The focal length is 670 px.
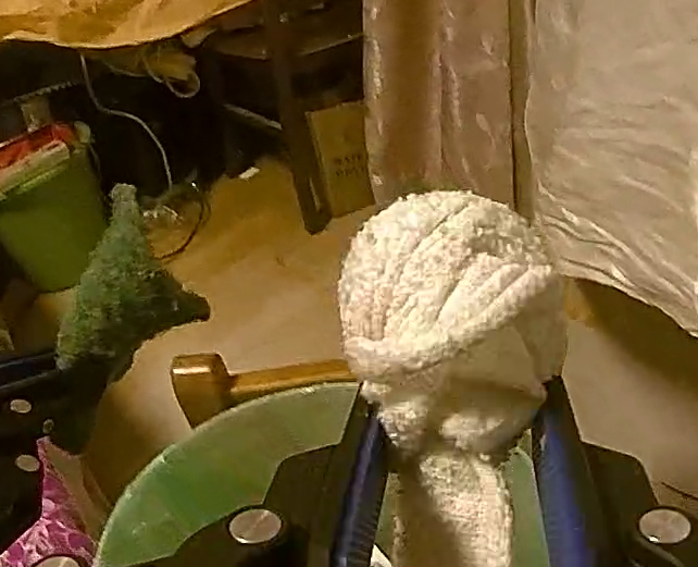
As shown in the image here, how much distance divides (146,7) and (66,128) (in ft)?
1.096

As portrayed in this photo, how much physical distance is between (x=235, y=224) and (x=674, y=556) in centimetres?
159.0

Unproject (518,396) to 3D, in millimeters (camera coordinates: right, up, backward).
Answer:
(29, -20, -112)

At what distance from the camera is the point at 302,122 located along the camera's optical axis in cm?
143.1

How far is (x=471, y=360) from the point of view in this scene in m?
0.107

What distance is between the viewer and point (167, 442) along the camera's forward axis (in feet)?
3.685

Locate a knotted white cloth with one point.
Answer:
(451, 346)

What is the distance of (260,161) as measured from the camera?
182.4 cm

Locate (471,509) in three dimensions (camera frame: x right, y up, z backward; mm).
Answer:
(20, -39, -109)

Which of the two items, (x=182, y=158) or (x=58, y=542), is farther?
(x=182, y=158)

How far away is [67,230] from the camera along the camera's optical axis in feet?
4.761

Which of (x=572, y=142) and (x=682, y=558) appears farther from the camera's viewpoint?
(x=572, y=142)

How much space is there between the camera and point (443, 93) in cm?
124.1

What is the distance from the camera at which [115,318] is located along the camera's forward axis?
0.219 m

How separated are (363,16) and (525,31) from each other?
0.444 m

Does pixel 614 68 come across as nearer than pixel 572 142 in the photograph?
Yes

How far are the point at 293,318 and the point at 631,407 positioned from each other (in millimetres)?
788

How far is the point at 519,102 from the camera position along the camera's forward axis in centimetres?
112.3
